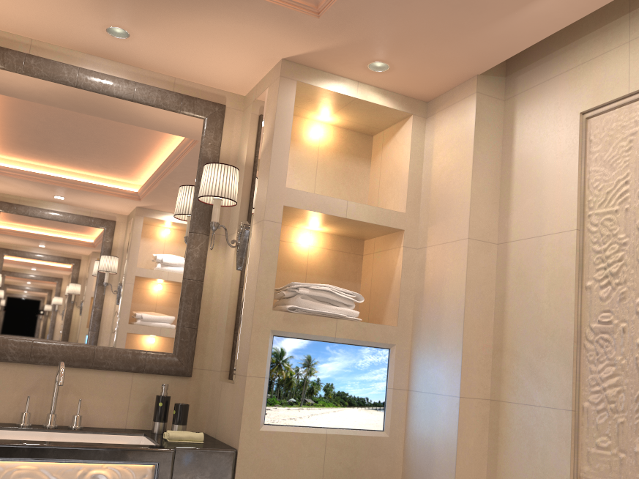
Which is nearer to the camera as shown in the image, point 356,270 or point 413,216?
point 413,216

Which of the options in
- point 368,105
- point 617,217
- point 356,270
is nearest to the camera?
point 617,217

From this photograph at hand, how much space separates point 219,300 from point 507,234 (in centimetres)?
134

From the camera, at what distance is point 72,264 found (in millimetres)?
2797

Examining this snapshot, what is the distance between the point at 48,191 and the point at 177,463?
50.5 inches

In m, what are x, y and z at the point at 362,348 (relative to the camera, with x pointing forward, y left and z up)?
(2.84, -0.19, -0.48)

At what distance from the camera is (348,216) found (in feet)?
9.42

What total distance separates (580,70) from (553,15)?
0.27m

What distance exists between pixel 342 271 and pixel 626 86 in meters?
1.53

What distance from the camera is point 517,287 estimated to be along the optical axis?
2580mm

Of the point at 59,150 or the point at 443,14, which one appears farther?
the point at 59,150

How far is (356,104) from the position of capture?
3.04 meters

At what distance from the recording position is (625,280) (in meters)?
2.15

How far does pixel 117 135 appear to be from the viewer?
116 inches

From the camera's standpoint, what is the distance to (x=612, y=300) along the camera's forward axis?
2.19m

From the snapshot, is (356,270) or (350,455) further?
(356,270)

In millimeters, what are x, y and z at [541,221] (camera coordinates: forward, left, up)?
(2521, -859, 69)

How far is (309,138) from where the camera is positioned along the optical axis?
3266 millimetres

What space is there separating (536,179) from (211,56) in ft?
4.86

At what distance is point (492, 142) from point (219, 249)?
1340 millimetres

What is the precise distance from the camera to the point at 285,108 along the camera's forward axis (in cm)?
281

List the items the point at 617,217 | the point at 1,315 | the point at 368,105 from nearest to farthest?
1. the point at 617,217
2. the point at 1,315
3. the point at 368,105

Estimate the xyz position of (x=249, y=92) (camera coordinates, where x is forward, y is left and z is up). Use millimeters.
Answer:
(3215, 347, 724)
